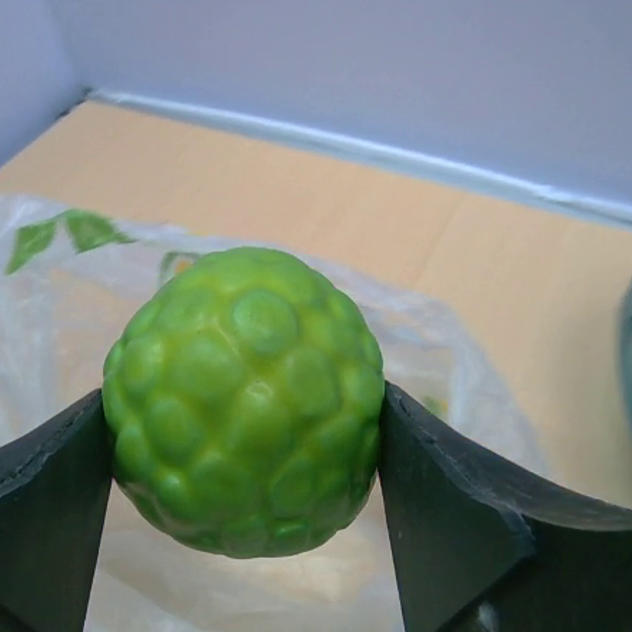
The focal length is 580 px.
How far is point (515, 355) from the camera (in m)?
0.42
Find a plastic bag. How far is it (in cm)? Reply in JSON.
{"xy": [246, 615], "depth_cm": 32.7}
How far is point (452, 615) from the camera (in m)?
0.09
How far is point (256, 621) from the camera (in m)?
0.33
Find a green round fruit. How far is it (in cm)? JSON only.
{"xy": [243, 383], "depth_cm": 11.3}
